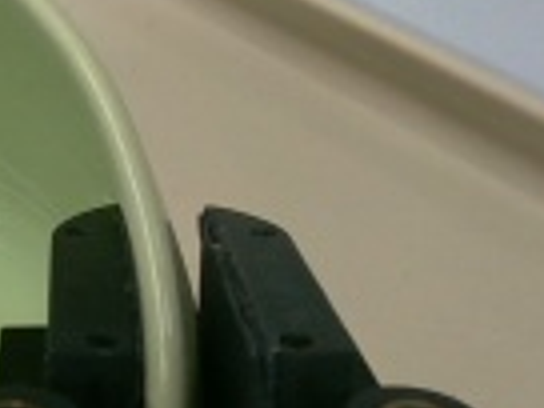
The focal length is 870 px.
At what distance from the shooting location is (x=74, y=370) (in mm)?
70

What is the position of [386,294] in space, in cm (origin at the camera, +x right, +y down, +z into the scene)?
(1.7, 1.4, 14.4)

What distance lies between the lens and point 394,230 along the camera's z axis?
148 millimetres

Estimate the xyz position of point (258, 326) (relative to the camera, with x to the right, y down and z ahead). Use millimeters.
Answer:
(-2, 11, 78)

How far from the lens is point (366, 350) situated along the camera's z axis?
141mm

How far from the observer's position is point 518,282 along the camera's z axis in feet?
0.471

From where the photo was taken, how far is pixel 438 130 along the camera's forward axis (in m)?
0.153

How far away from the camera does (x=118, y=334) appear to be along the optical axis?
0.242ft

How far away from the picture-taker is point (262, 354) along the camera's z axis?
0.246ft

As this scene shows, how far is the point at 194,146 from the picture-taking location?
0.157 metres

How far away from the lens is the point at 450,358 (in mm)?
140
